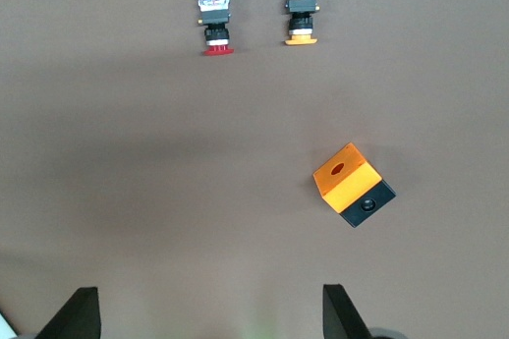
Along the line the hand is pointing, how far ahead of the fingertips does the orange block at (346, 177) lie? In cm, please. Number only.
31.6
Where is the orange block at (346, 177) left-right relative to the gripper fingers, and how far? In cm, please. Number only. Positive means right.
+15.3
